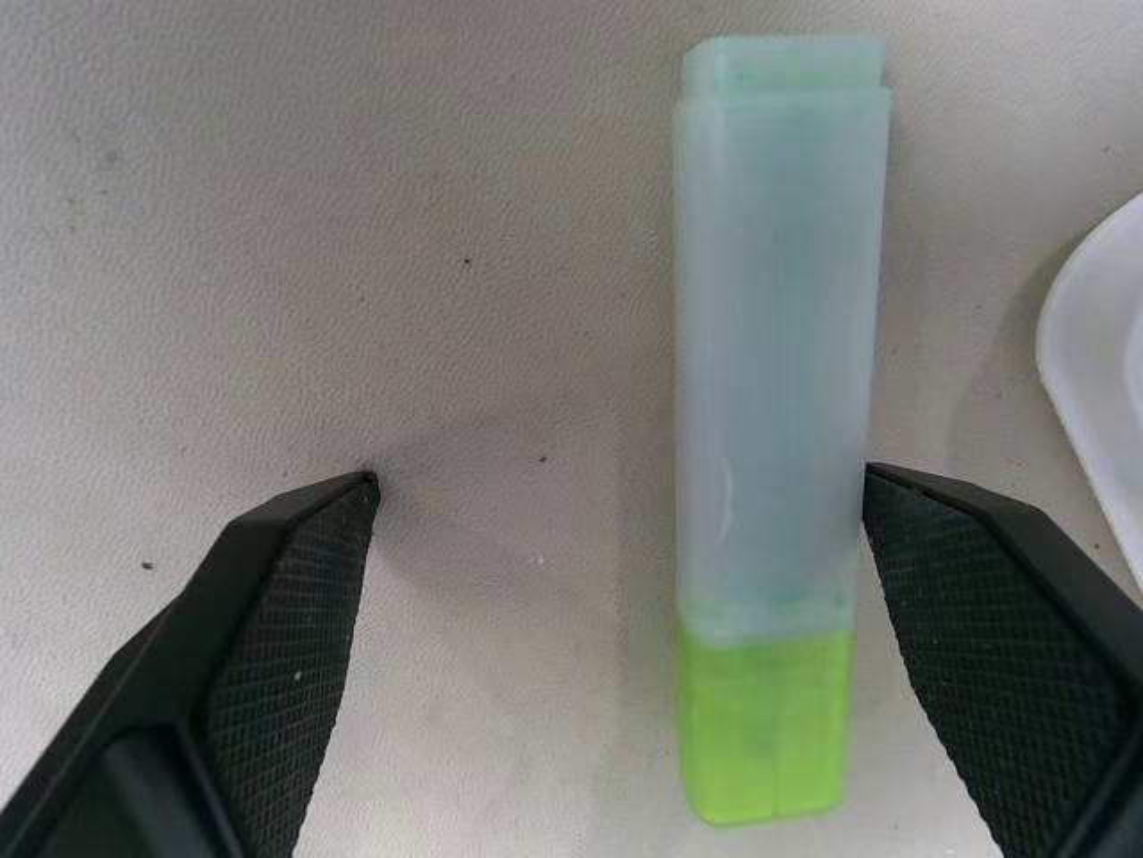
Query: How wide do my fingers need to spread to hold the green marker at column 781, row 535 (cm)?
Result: about 2.4 centimeters
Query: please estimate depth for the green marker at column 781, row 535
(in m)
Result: about 0.091 meters
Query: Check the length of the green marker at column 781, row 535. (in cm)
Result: about 10.3 centimeters
